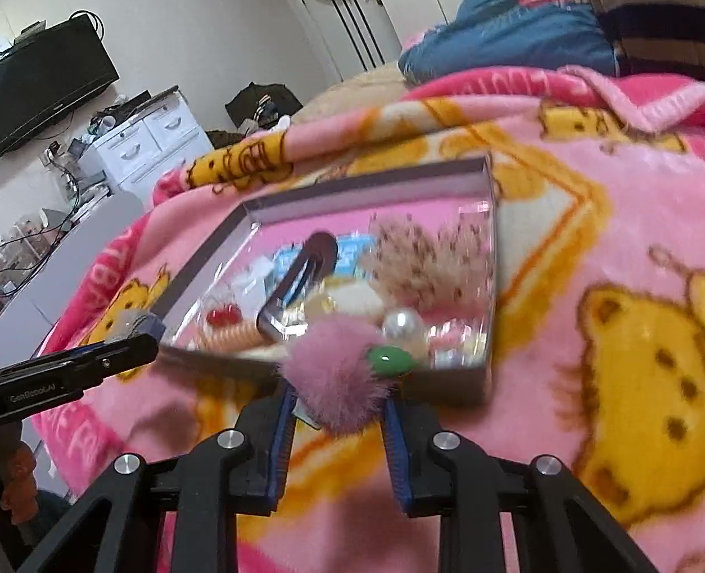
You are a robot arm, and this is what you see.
camera range to the point at <382, 184> (cm) ... 35.0
camera range to the point at <207, 409> (cm) ... 23.7
camera range to the point at <50, 188> (cm) ... 104.9
camera range to the point at <498, 49> (cm) ... 45.3
camera range to the point at <364, 287> (cm) ... 21.1
camera range to the point at <183, 299> (cm) ... 33.8
